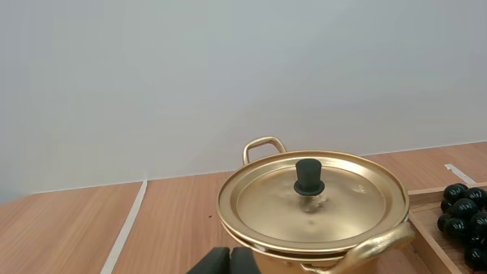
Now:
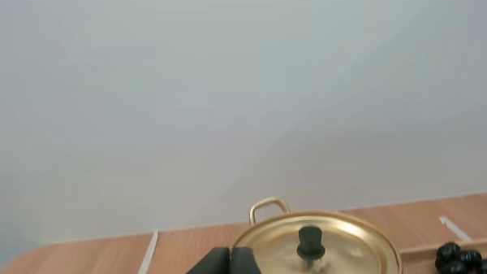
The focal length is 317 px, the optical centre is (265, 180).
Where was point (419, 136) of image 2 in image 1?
[434, 32]
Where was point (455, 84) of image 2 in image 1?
out of view
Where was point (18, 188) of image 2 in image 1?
out of view
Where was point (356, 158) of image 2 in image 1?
[361, 59]
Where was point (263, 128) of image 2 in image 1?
[254, 17]
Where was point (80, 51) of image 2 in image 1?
out of view
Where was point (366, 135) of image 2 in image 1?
[374, 29]
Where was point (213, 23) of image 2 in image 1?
out of view
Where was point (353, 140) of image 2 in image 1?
[358, 35]
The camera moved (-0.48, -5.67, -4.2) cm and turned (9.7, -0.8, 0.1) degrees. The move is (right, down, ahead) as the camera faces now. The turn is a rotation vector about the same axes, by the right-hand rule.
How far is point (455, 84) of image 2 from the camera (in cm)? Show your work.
Same point in image 1: out of view, so can't triangulate
Depth: about 45.4 cm
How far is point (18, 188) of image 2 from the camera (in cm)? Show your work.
Same point in image 1: out of view, so can't triangulate
Depth: about 45.5 cm
